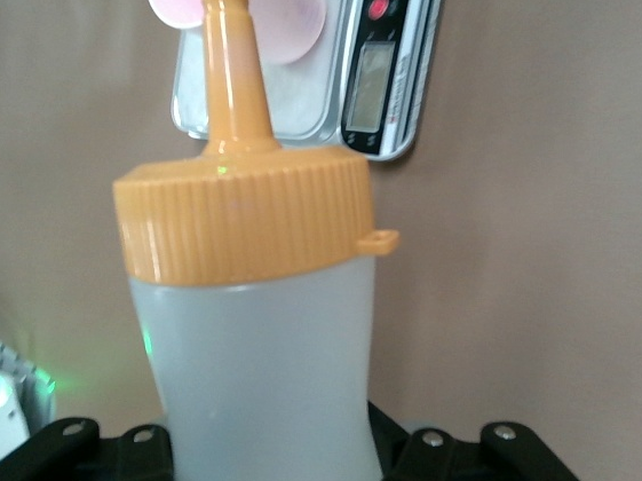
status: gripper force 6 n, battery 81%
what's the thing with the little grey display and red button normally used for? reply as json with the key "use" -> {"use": "weighing things"}
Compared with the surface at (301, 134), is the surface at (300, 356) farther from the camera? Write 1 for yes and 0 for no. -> 0
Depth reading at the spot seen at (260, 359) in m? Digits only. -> 0.080
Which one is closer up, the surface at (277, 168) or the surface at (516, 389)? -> surface at (277, 168)
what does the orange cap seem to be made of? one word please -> plastic
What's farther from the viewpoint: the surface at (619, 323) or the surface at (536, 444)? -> surface at (619, 323)
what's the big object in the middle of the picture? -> it's a squeeze bottle with an orange cap and nozzle.
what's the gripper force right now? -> the gripper force is 6 n.
